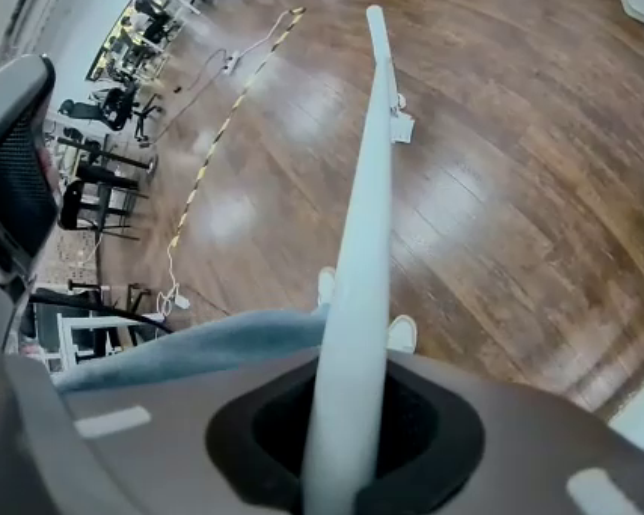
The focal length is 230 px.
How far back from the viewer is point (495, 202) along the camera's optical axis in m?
0.56

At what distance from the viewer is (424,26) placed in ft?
2.10

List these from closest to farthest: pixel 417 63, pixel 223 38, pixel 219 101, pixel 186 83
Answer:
pixel 417 63
pixel 219 101
pixel 223 38
pixel 186 83

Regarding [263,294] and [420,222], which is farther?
[263,294]

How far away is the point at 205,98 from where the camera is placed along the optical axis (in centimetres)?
151.7

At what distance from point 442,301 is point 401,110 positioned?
27.67 inches

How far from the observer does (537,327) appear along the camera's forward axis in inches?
19.07

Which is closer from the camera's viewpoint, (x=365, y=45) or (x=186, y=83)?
(x=365, y=45)

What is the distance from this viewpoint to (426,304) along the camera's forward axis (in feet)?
2.19

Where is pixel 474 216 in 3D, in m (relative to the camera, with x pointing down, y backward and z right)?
(-0.121, -0.591, 0.463)

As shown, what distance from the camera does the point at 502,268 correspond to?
0.55 metres

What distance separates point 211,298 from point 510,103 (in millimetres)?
1638

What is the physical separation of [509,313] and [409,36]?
3.849 feet

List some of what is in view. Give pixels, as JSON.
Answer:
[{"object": "broom handle", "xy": [364, 259]}]

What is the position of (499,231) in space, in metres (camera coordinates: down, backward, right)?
(-0.070, -0.550, 0.526)

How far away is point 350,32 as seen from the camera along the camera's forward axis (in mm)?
836

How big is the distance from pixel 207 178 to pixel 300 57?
91.8cm

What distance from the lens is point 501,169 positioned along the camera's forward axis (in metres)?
0.54
